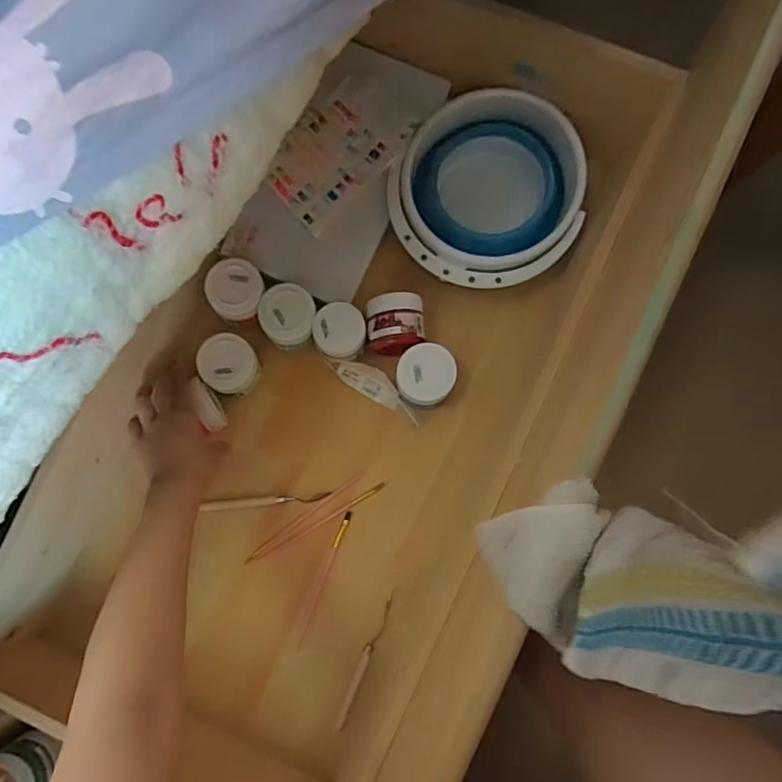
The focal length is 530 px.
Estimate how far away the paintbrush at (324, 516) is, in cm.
61.2
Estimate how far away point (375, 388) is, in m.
0.603
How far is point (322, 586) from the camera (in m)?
0.603
